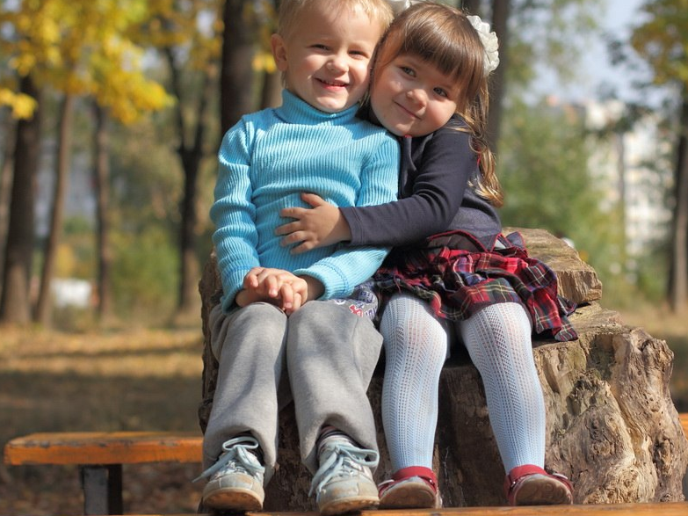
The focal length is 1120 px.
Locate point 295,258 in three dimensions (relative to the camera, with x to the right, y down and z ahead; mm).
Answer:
(-135, 0, 3150)

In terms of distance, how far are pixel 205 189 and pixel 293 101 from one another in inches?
1315

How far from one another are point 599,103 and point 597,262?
3.79 m

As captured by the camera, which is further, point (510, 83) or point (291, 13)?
point (510, 83)

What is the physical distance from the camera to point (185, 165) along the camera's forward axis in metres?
18.7

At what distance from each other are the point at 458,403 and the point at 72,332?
12.9 m

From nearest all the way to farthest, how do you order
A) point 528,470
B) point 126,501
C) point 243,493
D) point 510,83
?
point 243,493
point 528,470
point 126,501
point 510,83

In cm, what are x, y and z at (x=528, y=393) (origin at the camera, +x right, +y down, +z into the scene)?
(48, 35, 291)

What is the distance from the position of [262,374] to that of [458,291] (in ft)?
2.12

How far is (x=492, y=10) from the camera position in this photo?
11.4m

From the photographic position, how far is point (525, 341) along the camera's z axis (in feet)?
9.82

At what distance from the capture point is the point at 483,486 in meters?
3.25

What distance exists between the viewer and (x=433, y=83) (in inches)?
126

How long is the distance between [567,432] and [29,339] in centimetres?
1161

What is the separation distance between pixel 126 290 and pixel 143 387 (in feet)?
46.8

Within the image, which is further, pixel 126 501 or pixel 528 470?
pixel 126 501

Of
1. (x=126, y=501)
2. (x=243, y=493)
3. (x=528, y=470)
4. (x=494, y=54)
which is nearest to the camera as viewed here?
(x=243, y=493)

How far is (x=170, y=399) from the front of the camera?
28.9 ft

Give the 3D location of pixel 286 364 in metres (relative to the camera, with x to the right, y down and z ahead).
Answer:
(-0.15, 0.27, 2.90)

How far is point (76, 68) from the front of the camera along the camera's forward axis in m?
13.6

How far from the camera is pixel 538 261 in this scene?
3.22 metres

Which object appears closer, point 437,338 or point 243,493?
point 243,493

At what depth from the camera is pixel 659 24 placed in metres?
15.2
